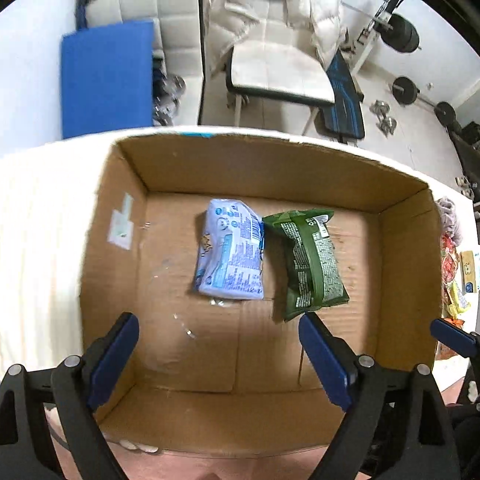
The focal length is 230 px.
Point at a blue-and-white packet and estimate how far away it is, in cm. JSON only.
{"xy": [231, 251], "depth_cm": 20.5}
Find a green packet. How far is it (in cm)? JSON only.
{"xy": [312, 266], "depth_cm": 20.1}
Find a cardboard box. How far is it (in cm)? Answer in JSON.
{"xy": [404, 281], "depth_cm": 20.3}
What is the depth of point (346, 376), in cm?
6.2
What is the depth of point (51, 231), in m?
0.255
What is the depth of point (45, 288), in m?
0.244
